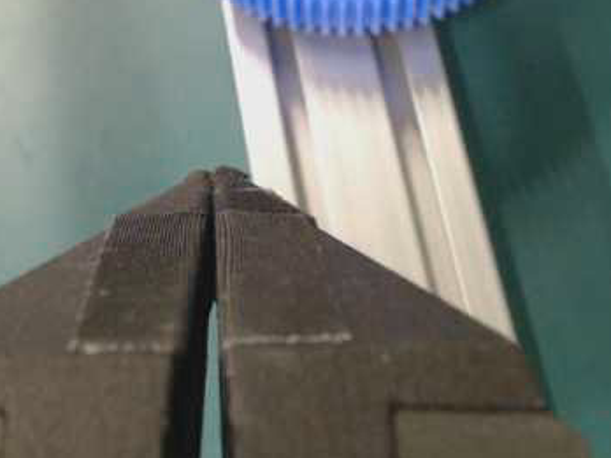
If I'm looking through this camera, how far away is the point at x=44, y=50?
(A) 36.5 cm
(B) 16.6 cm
(A) 36.5 cm
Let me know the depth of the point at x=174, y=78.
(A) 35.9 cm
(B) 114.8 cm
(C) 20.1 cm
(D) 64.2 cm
(A) 35.9 cm
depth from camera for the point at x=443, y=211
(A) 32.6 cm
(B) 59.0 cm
(A) 32.6 cm
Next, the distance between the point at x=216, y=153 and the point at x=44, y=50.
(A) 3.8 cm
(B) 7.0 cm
(B) 7.0 cm
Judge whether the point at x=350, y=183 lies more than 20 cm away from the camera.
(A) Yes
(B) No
(A) Yes
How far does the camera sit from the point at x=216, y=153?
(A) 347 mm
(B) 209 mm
(A) 347 mm
